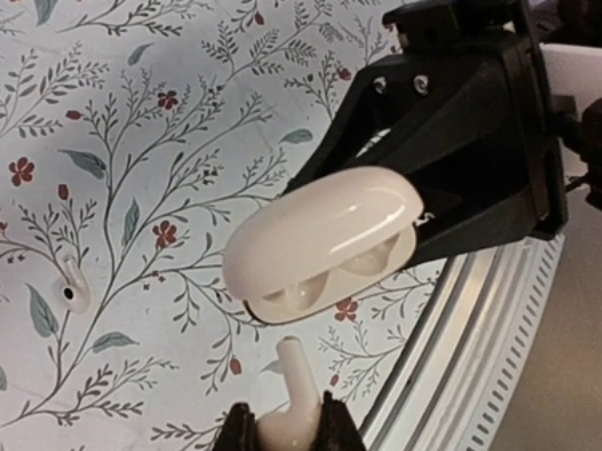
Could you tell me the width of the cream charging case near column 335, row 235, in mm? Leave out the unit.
51
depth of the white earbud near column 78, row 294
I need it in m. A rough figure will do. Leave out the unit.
0.23
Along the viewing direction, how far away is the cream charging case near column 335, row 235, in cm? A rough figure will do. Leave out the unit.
10
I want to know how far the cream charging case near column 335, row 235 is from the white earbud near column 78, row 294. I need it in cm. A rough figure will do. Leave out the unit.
19
